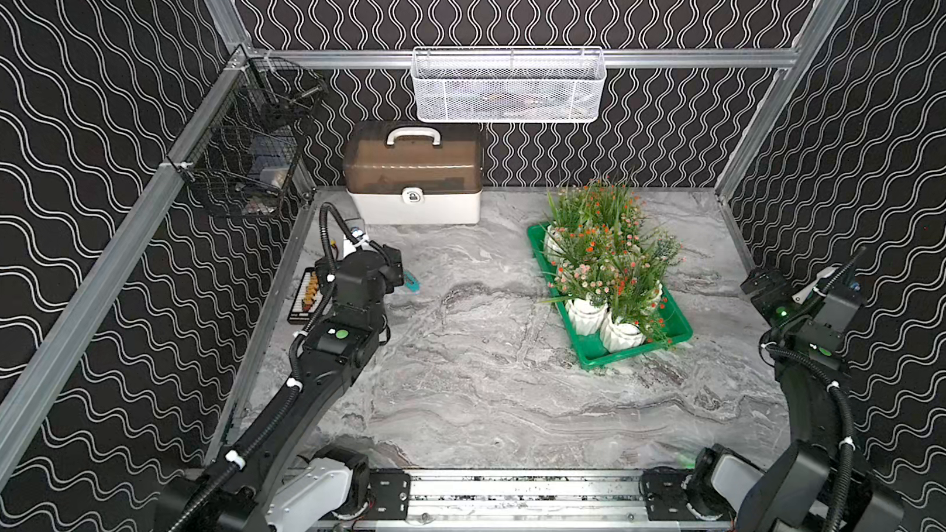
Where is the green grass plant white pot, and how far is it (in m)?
(570, 213), 1.005 m
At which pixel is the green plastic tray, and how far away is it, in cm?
(673, 321), 90.4 cm
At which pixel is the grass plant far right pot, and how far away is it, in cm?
(632, 315), 88.2 cm
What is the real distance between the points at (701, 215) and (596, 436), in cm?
66.2
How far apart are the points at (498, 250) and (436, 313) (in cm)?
22.7
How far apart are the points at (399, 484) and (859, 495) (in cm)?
65.2
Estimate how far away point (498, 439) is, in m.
0.820
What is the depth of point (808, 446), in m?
0.430
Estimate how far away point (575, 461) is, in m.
0.797
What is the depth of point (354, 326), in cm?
61.9
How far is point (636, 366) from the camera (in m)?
0.912
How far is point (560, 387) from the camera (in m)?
0.883
